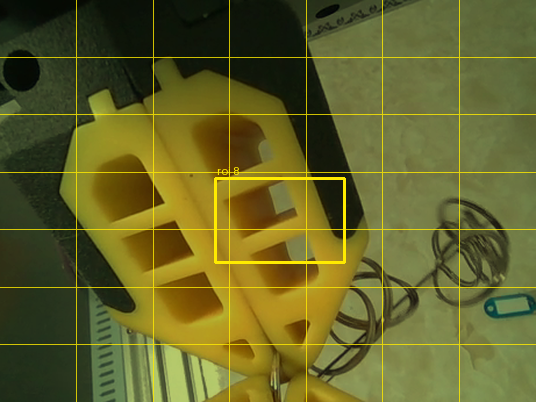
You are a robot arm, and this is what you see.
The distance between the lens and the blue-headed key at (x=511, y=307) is 44.4 centimetres.
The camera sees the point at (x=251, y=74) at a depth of 7.0 centimetres.
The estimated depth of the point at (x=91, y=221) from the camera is 7.9 centimetres.
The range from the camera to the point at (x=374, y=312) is 47.8 centimetres.
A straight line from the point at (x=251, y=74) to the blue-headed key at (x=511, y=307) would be 46.4 centimetres long.
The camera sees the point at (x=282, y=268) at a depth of 8.9 centimetres.
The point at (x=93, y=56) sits 7.1 centimetres from the camera.
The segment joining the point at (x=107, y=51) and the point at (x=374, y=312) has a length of 45.2 centimetres.
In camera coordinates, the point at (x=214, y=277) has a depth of 8.2 centimetres.
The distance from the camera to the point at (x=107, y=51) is 7.1 centimetres.
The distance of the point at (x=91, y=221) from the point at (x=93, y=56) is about 2.7 centimetres.
